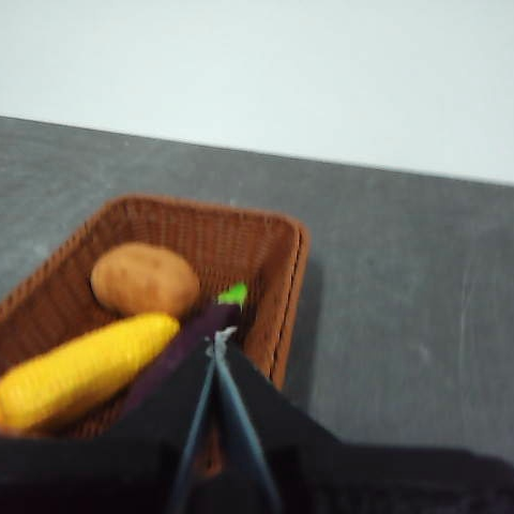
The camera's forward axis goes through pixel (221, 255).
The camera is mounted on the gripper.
**Question:** Taking the camera as the origin, where is the potato? Express it as x, y, z in meters along x right, y down, z forward.
**Answer:** (-0.061, 0.017, 0.355)

**Question:** What are the coordinates, in meters, of the yellow vegetable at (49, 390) in a camera-centered frame with axes x right, y down, z forward?
**Answer:** (-0.098, 0.077, 0.278)

